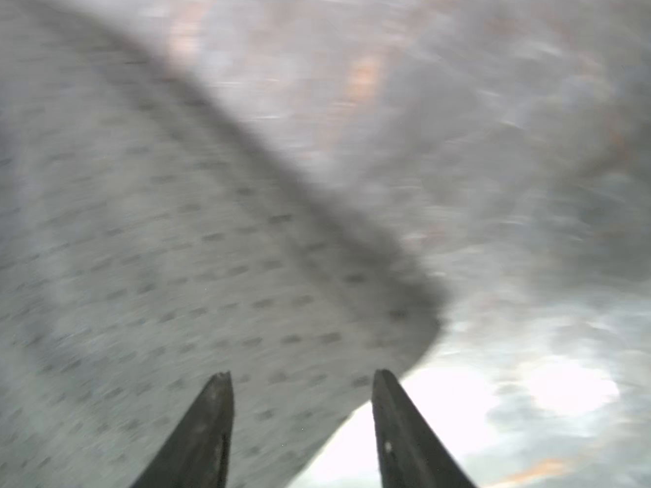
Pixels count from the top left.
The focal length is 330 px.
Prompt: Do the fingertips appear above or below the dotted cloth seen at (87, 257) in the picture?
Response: Below

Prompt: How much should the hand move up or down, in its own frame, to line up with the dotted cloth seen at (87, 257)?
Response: Down 3.1cm

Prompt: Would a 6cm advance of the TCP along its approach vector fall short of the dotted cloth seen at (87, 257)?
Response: Yes

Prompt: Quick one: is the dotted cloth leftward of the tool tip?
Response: Yes

